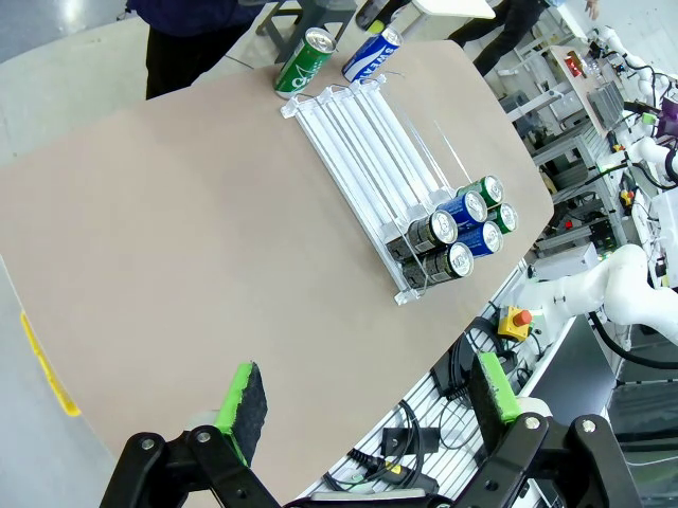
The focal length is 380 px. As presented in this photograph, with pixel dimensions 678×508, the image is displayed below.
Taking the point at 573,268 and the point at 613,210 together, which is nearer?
the point at 613,210

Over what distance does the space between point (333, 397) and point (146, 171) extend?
1.343ft

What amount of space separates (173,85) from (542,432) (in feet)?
3.917

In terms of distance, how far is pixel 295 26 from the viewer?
66.44 inches

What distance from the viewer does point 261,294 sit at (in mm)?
513

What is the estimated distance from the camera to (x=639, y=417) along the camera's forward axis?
245.5cm

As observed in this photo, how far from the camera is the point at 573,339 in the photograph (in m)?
1.065

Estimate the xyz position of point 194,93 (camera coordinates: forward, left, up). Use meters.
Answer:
(0.523, 0.220, 0.253)

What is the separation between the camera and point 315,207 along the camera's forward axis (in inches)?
23.15

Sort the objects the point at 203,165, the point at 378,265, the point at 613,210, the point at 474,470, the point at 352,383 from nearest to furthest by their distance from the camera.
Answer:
the point at 203,165, the point at 352,383, the point at 378,265, the point at 474,470, the point at 613,210

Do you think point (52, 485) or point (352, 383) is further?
point (52, 485)

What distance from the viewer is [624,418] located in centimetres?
259.0

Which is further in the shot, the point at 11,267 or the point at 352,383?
the point at 352,383

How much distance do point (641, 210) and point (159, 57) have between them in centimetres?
272.2

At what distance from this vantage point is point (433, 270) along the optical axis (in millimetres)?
568

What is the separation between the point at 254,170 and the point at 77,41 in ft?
4.925

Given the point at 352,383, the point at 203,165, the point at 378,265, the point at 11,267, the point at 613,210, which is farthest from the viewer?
the point at 613,210

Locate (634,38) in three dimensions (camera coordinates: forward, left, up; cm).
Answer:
(267.9, -315.0, 234.5)

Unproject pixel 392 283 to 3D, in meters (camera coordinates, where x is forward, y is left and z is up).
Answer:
(0.632, -0.090, -0.041)

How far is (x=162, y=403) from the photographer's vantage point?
41.2cm

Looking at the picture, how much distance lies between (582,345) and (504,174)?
2.177 ft

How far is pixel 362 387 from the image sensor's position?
1.831ft

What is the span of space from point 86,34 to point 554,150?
8.593 ft
